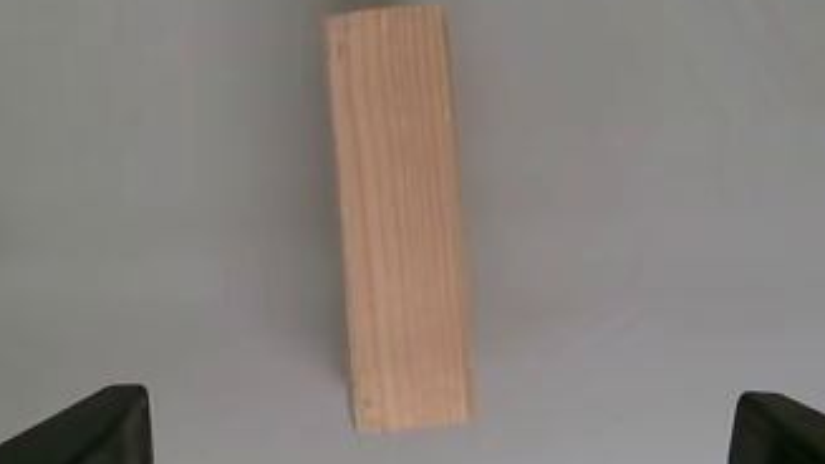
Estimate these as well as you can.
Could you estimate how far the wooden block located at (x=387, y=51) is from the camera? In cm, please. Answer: 28.1
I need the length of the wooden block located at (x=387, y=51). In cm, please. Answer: 12.3
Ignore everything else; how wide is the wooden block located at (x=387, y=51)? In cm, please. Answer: 3.5
